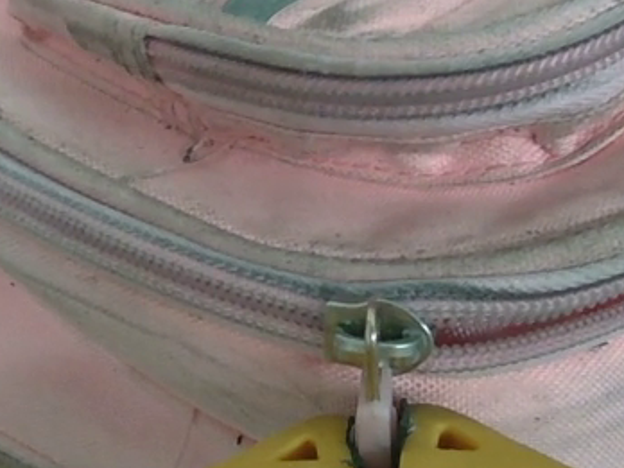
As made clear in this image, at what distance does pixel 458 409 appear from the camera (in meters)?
0.094

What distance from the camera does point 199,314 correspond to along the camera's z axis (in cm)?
10.4

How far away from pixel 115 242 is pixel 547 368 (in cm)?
6.6

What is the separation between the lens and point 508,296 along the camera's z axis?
9.1cm

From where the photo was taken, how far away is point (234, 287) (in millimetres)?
100

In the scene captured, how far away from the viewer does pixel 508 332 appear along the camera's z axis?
94mm

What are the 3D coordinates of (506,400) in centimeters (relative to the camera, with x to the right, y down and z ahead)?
(2.7, 2.3, 9.6)

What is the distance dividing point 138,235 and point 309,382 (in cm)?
3.3

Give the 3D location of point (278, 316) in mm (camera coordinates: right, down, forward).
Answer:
(-4, 11, 98)

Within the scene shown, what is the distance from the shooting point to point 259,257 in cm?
9.8

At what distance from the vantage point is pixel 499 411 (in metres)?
0.096

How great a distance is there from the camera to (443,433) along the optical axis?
0.272 ft

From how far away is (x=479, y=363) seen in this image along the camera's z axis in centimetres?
9.4

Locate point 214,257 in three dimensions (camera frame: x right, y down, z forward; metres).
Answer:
(-0.014, 0.003, 0.101)
